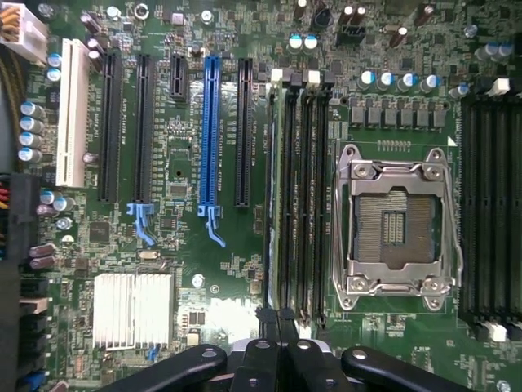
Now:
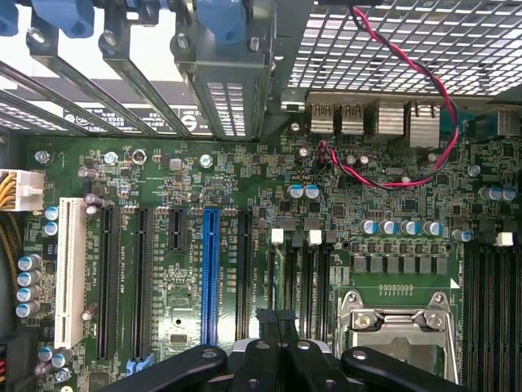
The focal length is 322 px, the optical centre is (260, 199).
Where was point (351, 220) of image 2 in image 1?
[349, 76]
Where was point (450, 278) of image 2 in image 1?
[447, 136]
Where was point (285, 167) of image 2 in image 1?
[285, 24]
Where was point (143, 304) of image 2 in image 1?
[144, 153]
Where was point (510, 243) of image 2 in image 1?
[507, 89]
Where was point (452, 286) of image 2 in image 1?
[449, 144]
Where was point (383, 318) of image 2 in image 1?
[381, 168]
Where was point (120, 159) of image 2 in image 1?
[122, 15]
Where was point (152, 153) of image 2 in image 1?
[155, 9]
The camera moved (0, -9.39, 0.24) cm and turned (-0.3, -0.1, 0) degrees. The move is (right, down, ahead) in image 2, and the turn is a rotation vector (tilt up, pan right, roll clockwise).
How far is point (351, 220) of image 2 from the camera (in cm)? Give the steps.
Same point in image 1: (349, 76)
Lens distortion: small
With the camera's turn undone = (349, 76) rotated by (0.3, 0.1, 0) degrees = (350, 74)
Shift in y = 74 - 220 = -146 px
Pixels from centre = 74 - 199 = -125 px
Depth = (focal length * move down - pixels from centre * move ahead) / shift = (322 * (-9.39) - (-125) * 0.24) / (-146) = (-3023.58 - (-30)) / (-146) = -2993.58 / (-146) = 20.5 cm
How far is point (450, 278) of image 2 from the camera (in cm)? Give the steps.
Same point in image 1: (447, 136)
Lens distortion: small
With the camera's turn undone = (447, 136) rotated by (0.3, 0.1, 0) degrees = (448, 134)
Shift in y = 134 - 278 = -144 px
Pixels from centre = 134 - 199 = -65 px
Depth = (focal length * move down - pixels from centre * move ahead) / shift = (322 * (-9.39) - (-65) * 0.24) / (-144) = (-3023.58 - (-15.6)) / (-144) = -3007.98 / (-144) = 20.9 cm
